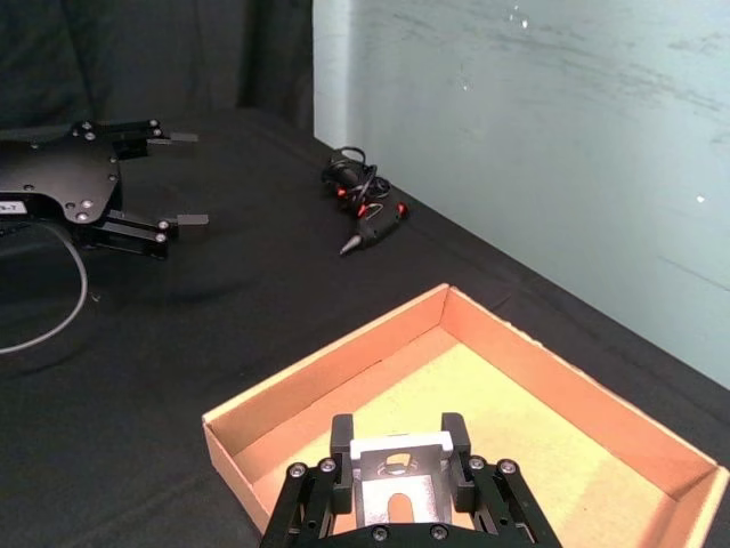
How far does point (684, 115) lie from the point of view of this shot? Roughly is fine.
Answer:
54 centimetres
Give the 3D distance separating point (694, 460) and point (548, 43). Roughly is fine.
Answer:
59 centimetres
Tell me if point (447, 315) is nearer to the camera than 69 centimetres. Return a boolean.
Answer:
True
